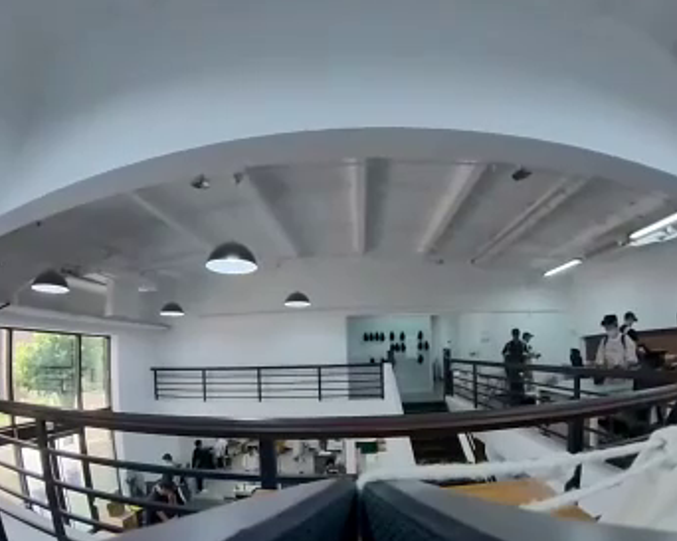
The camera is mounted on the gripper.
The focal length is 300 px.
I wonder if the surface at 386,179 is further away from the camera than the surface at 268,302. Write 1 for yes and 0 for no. 0
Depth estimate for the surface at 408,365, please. The surface at 408,365 sits about 659 cm away.
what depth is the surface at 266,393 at 656 cm.
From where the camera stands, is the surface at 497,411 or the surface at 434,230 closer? The surface at 497,411 is closer.
